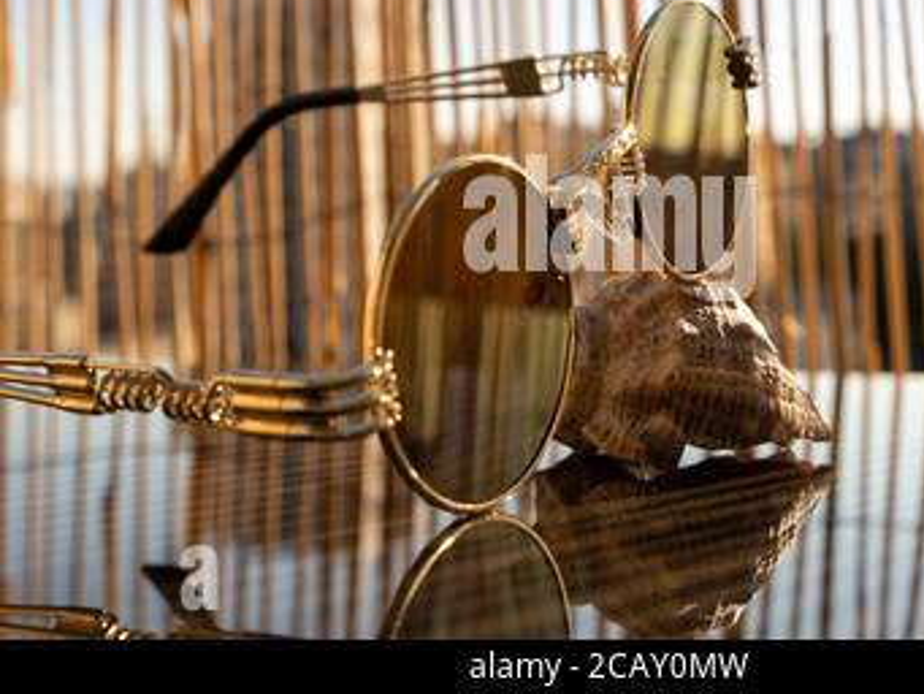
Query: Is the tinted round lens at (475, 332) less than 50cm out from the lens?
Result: Yep
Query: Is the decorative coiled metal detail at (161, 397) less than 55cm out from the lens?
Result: Yep
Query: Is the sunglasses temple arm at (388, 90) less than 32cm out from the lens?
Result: Nope
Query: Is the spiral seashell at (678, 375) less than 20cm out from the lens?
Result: Nope
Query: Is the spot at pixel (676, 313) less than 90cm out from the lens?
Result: Yep
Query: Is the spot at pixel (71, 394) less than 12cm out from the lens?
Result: Nope
